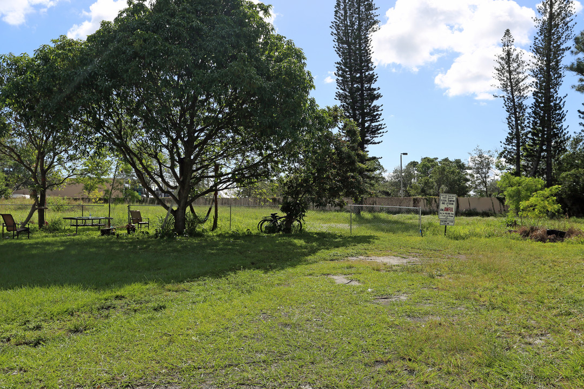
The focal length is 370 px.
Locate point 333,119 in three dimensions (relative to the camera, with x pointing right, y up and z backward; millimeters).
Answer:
(1807, 3272, -15961)

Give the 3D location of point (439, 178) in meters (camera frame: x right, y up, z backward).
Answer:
(19.96, 2.15, -49.31)

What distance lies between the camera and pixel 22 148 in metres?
16.5

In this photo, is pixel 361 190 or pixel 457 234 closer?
pixel 457 234

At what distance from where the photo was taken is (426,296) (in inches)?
197

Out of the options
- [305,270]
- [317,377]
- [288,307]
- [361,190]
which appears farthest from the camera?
[361,190]

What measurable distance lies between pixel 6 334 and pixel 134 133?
11.4 metres

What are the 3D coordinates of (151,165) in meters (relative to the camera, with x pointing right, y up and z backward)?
(-6.39, 1.34, -16.62)

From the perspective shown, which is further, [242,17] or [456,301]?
[242,17]

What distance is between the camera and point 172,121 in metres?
11.8

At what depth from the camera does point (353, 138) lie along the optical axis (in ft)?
54.1

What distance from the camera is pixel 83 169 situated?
1731cm

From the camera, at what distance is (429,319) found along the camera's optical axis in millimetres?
4004

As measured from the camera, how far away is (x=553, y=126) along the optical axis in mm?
29188

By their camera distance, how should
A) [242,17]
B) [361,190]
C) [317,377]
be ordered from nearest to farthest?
1. [317,377]
2. [242,17]
3. [361,190]

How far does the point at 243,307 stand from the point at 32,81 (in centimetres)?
1087

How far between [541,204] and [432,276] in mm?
10700

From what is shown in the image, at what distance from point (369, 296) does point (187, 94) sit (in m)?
8.16

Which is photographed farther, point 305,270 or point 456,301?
point 305,270

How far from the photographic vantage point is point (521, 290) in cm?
519

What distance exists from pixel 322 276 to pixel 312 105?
8.28 m

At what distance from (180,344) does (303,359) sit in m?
1.16

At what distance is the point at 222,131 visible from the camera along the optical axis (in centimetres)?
1345
